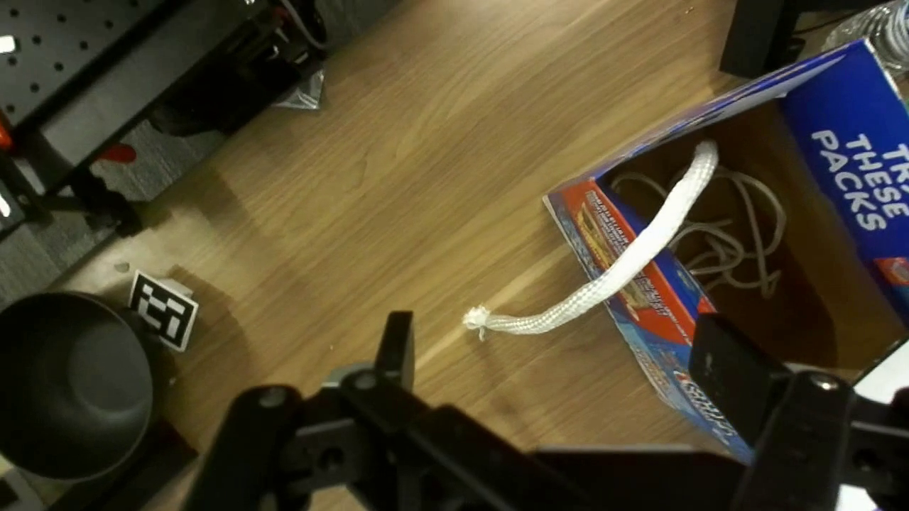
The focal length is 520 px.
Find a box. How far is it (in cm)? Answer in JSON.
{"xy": [806, 128], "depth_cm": 35.9}
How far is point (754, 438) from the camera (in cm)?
12.8
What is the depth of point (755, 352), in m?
0.130
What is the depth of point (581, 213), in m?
0.365
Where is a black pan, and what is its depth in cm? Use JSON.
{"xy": [77, 350], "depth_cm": 52.0}
